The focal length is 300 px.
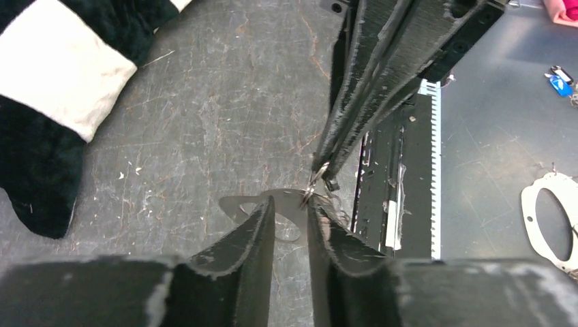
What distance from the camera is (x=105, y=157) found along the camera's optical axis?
1.467 feet

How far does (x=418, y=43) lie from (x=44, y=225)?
45.8cm

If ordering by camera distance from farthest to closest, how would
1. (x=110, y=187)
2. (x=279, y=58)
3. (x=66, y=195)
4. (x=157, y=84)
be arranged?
(x=279, y=58)
(x=157, y=84)
(x=110, y=187)
(x=66, y=195)

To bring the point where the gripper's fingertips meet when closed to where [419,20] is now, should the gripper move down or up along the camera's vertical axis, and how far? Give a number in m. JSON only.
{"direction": "up", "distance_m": 0.068}

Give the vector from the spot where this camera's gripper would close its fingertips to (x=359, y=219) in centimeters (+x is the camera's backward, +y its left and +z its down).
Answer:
(-28.4, -9.9, 6.2)

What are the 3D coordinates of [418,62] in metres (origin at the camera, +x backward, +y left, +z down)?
(-0.105, -0.045, -0.037)

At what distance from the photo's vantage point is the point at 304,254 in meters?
0.407

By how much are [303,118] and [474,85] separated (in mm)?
339

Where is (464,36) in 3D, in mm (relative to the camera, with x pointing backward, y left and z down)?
(-131, -76, -57)

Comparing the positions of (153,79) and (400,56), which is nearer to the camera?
(400,56)

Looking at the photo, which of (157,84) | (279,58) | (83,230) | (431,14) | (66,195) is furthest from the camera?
(279,58)

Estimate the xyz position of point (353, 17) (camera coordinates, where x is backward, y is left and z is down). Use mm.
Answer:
(-140, -29, -70)

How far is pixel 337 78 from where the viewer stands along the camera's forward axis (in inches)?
5.95

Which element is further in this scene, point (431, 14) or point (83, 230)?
point (83, 230)

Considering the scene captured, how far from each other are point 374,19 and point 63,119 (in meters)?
0.425

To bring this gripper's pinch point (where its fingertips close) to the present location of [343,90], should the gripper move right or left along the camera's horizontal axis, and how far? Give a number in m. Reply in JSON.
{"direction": "right", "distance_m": 0.021}

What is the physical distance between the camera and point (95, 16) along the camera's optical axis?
41.3cm

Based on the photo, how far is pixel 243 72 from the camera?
0.533 m

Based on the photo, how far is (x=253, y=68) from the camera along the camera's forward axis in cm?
53.9

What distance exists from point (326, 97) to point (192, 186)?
0.272 metres

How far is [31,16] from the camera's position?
1.175ft

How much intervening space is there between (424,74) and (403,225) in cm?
32.1

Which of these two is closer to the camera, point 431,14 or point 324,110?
point 431,14

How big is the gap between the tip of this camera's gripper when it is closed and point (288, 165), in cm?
31.2

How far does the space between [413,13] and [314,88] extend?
0.437 metres

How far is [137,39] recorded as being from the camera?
46.8 cm

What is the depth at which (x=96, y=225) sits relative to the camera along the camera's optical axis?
0.405m
